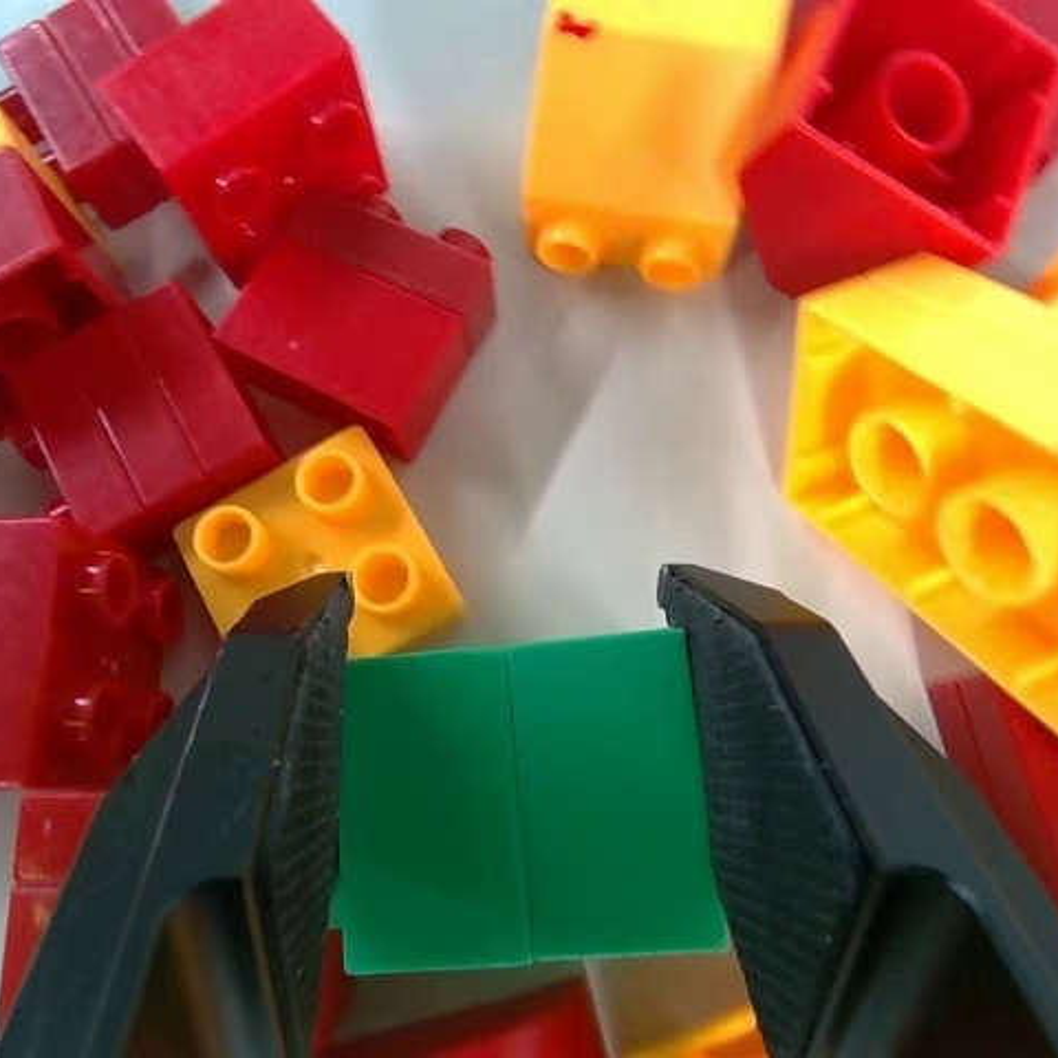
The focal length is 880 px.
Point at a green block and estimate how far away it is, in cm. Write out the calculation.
Position in the image: (620, 880)
Edges: (595, 637), (630, 953)
Apparent size = sqrt((630 - 595)^2 + (953 - 637)^2) = 318 px
Physical size ≈ 3.1 cm
Distance from the camera = focal length * physical size / apparent size = 880 * 3.1 / 318 = 8.6 cm
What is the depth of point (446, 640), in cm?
12.0
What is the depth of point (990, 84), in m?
0.105
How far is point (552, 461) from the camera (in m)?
0.128
